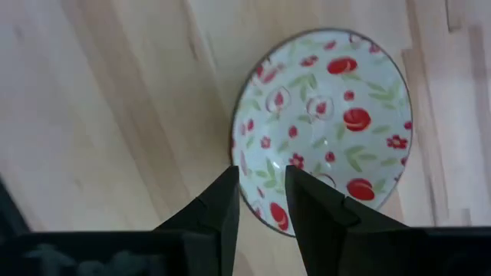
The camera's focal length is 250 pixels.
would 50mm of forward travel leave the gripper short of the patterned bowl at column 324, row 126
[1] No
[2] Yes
2
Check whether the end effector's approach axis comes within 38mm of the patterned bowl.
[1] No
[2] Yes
1
